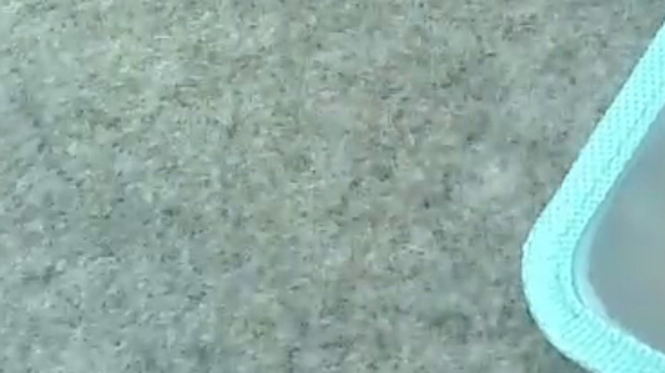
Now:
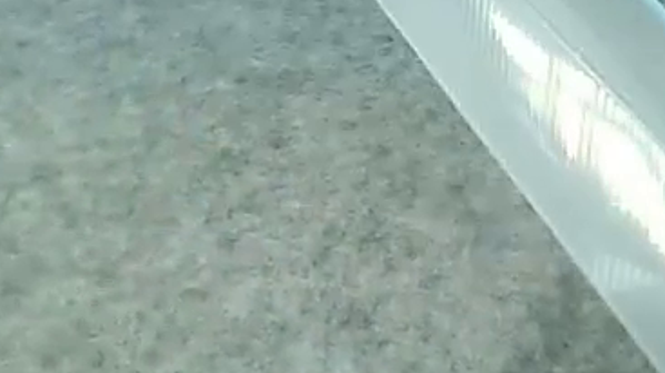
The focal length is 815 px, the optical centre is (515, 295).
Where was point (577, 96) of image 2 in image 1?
out of view
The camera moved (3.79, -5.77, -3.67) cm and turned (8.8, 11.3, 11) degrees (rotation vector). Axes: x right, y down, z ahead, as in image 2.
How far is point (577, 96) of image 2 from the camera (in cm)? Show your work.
Same point in image 1: out of view, so can't triangulate
Estimated depth ≈ 14.5 cm
